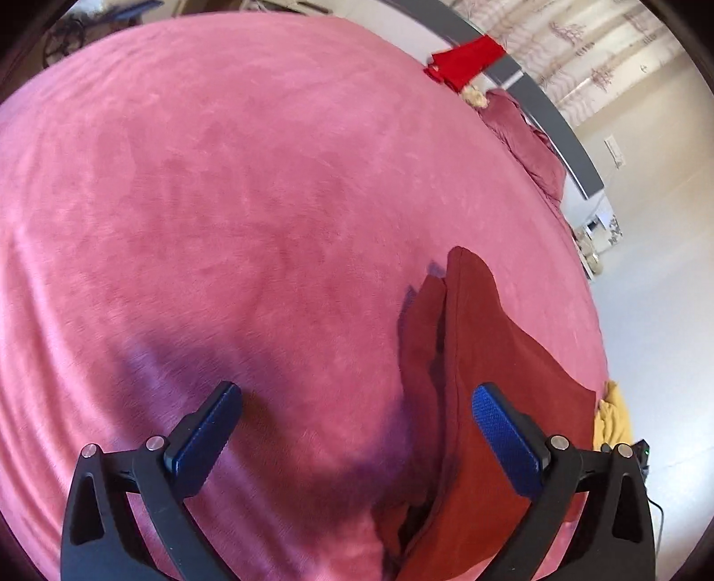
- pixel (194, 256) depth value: 13.0cm
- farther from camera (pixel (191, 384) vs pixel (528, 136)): Pixel (528, 136)
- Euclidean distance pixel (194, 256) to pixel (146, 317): 4.3cm
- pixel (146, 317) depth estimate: 10.3cm
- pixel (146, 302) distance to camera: 10.6cm
